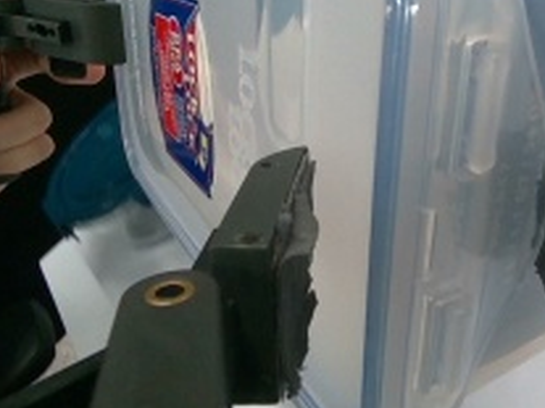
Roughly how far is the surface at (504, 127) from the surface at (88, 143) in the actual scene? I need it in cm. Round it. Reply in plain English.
The surface at (504, 127) and the surface at (88, 143) are 47 cm apart.
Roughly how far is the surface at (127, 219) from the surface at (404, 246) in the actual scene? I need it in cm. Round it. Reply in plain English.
The surface at (127, 219) and the surface at (404, 246) are 46 cm apart.
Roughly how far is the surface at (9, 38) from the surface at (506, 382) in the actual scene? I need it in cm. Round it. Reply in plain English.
The surface at (9, 38) and the surface at (506, 382) are 26 cm apart.
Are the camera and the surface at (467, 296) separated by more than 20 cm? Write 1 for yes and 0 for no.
0
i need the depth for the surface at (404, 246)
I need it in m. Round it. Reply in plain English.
From where the picture was taken, the surface at (404, 246) is about 0.09 m away.
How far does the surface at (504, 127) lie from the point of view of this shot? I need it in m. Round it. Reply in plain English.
The camera sees the surface at (504, 127) at a depth of 0.09 m.
